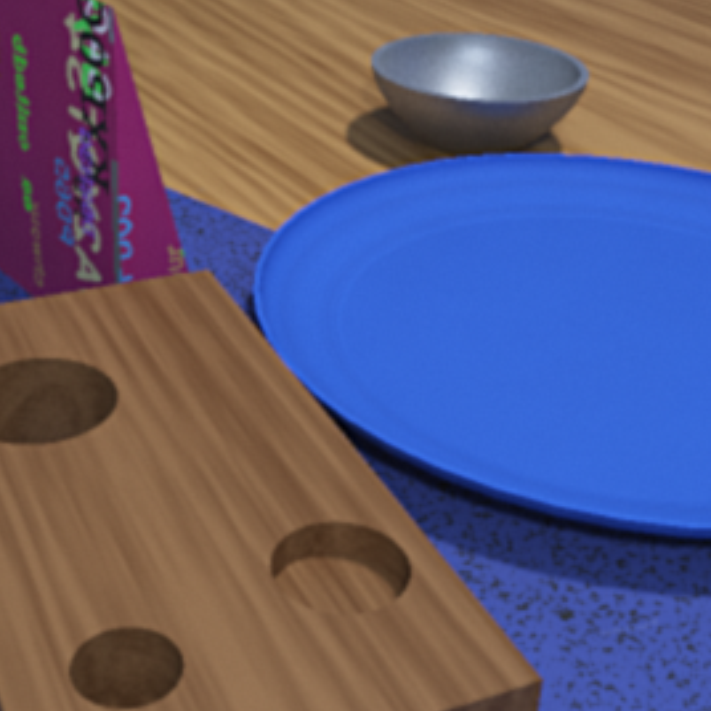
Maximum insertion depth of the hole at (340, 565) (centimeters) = 0.9
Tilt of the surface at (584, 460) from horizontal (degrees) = 0
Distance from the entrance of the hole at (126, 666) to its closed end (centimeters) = 1.8
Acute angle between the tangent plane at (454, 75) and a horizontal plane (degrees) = 52
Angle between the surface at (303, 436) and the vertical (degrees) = 90
